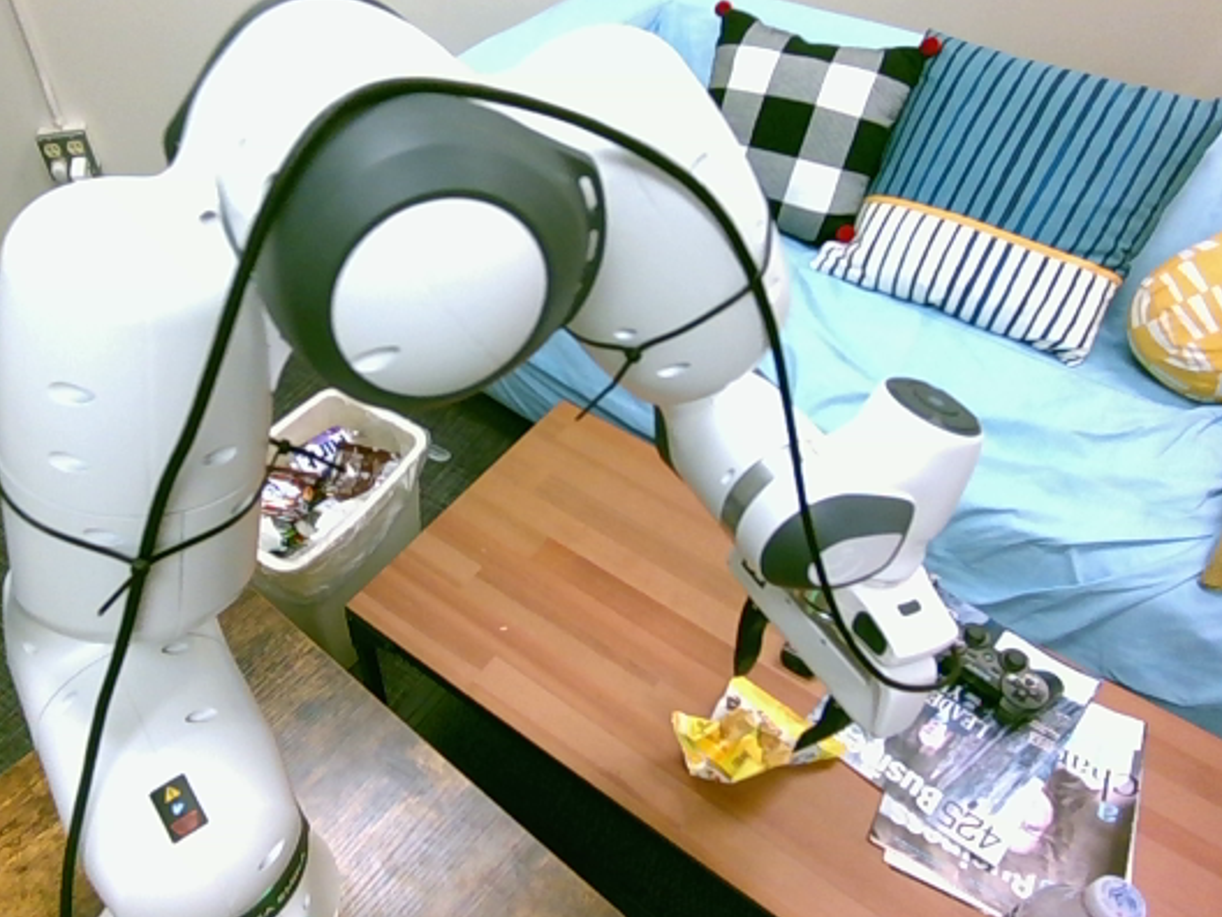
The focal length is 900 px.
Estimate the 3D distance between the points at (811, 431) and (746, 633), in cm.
27.1
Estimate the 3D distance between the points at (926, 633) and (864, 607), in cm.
4.6
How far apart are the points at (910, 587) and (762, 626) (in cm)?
15.7
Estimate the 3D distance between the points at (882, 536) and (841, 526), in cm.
3.7
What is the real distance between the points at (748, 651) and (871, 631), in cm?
18.1
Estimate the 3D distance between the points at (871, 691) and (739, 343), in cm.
38.1
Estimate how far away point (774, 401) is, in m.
0.62
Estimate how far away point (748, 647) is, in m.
0.81
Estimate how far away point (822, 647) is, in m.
0.71
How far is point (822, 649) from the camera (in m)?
0.71
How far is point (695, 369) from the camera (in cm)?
42.1
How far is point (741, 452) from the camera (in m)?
0.60
